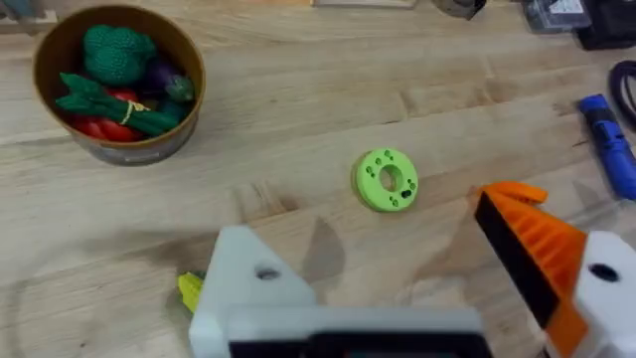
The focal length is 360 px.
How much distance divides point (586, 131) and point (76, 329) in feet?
2.792

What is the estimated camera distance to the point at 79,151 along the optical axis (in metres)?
0.384

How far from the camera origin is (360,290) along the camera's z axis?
460mm

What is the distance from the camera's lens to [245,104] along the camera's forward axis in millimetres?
460

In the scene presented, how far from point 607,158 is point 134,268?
2.591ft

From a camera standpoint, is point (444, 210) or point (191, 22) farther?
point (444, 210)

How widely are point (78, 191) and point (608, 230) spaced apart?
2.689 ft

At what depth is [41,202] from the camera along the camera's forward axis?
1.190 ft

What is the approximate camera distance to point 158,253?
1.277 feet

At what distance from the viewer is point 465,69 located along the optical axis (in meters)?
0.609

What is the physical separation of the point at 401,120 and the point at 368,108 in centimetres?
5.7

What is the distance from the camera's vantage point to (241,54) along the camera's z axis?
0.474m

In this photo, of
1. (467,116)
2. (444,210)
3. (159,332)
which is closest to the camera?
(159,332)

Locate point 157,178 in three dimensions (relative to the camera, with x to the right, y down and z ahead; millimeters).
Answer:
(-176, -4, 405)

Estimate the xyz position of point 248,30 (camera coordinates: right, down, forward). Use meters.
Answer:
(-0.089, -0.204, 0.485)

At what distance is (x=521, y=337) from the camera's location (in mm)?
531

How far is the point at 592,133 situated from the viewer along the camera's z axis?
68.6cm

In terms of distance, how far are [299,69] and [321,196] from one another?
0.587ft

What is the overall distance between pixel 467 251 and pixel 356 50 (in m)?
0.339

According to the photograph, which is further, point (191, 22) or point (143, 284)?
point (191, 22)

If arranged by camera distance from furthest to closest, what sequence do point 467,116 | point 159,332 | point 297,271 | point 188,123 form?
point 467,116, point 297,271, point 159,332, point 188,123

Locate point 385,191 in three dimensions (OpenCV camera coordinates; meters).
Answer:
(0.093, 0.012, 0.480)

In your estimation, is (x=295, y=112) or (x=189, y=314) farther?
(x=295, y=112)
